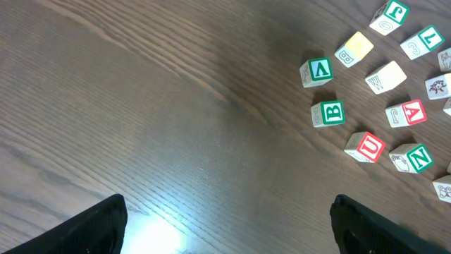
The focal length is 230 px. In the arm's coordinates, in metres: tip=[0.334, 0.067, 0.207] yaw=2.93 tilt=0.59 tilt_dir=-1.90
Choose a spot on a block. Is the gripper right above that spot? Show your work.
Block: at (356, 48)
Where the gripper would land: (214, 173)
Offset right in the image: about 0.188 m
Offset up in the image: about 0.169 m
Image right, in the arm's axes = (cos(yaw), sin(yaw)) = (cos(2.93), sin(2.93)) = (-0.978, 0.210)
Image up, in the arm's axes = (-sin(yaw), cos(yaw)) = (-0.210, -0.978)
Move = offset right * image right + offset up * image up = 0.188 * (-0.978, 0.210) + 0.169 * (-0.210, -0.978) = (-0.219, -0.126) m
Goal = tip + move = (0.334, 0.067) + (-0.219, -0.126) = (0.115, -0.059) m
Length of the move = sqrt((-0.219)^2 + (-0.126)^2) = 0.253 m
Lined up (within 0.02 m)? 0.253 >= 0.02, so no
